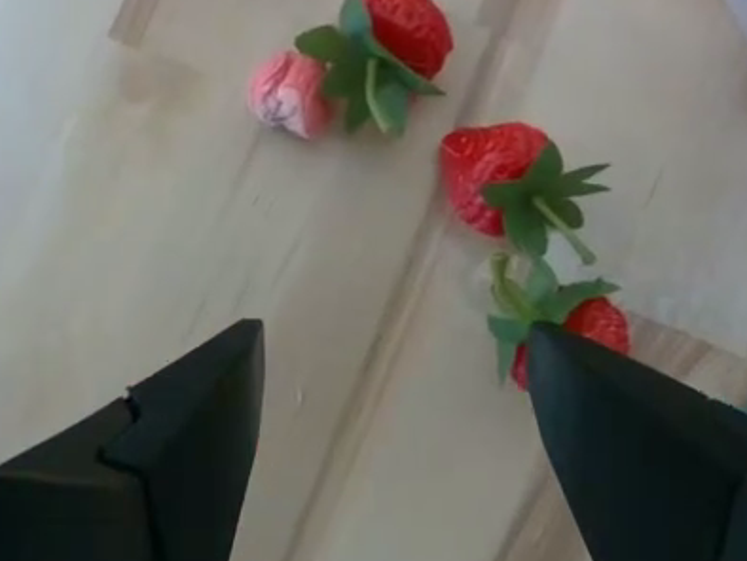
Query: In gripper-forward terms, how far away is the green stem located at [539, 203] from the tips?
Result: about 6.1 cm
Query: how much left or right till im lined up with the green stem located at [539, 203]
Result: right: 4.3 cm
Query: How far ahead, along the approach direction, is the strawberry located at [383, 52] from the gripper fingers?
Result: about 7.7 cm
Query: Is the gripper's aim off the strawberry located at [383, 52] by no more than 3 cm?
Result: no
